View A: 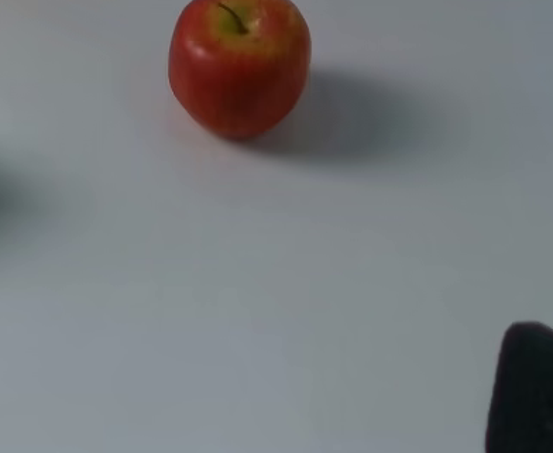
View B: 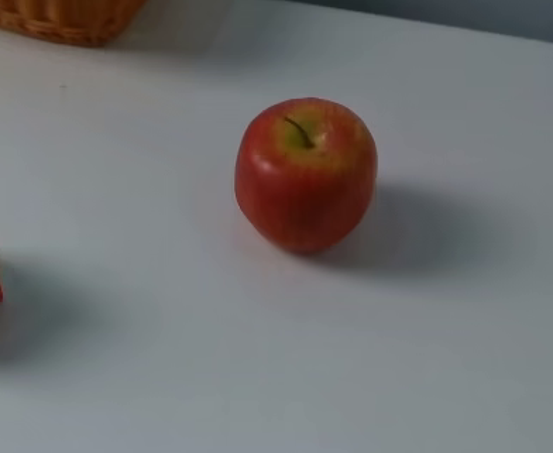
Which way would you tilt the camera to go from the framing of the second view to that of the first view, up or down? down
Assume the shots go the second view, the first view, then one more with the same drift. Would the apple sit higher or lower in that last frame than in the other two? higher
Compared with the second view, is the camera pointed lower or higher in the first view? lower
